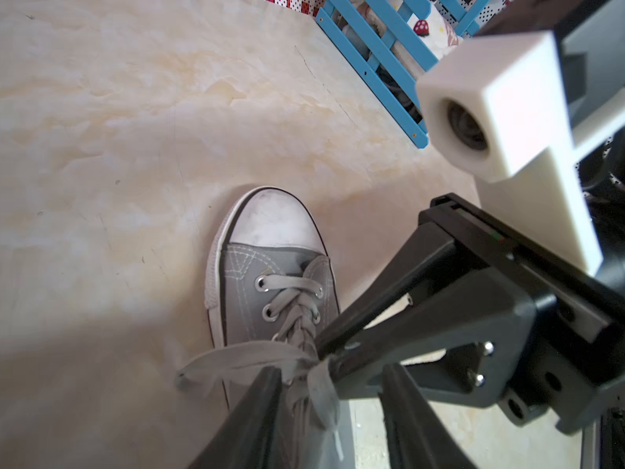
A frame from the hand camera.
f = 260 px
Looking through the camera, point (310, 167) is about 28 centimeters away.
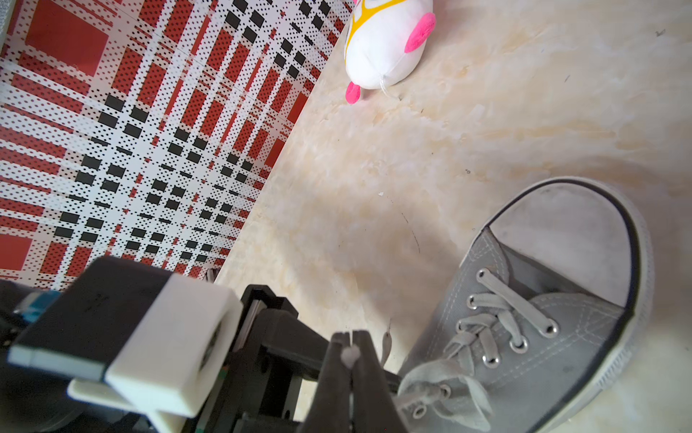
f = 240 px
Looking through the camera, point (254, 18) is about 47 centimeters away.
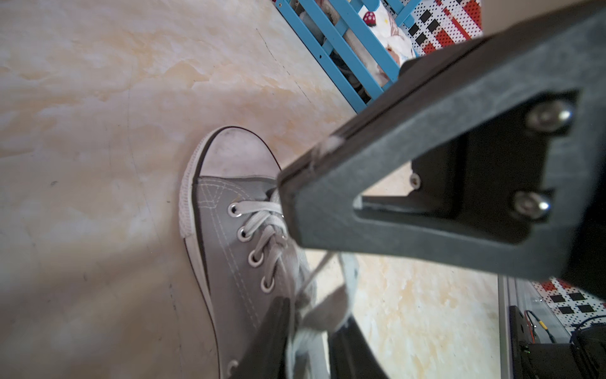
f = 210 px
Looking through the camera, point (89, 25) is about 18 centimeters away.
